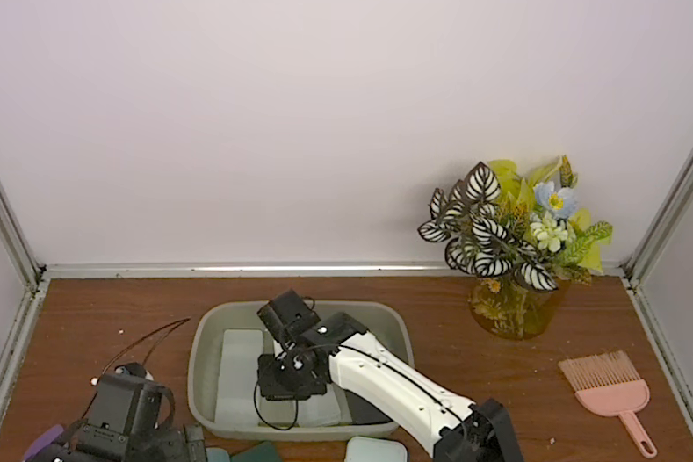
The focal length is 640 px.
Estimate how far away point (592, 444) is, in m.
1.00
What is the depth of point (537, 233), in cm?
95.4
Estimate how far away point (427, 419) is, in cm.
68.2
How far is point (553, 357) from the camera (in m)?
1.09
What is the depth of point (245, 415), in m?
1.01
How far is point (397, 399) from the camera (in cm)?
71.0
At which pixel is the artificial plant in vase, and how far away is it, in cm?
(521, 239), 93.1 cm
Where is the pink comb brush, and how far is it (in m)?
(608, 385), 1.059 m
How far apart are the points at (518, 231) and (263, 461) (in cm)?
51.4
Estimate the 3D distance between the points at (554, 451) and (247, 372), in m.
0.50
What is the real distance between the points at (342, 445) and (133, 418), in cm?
44.0
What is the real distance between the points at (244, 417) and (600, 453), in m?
0.56
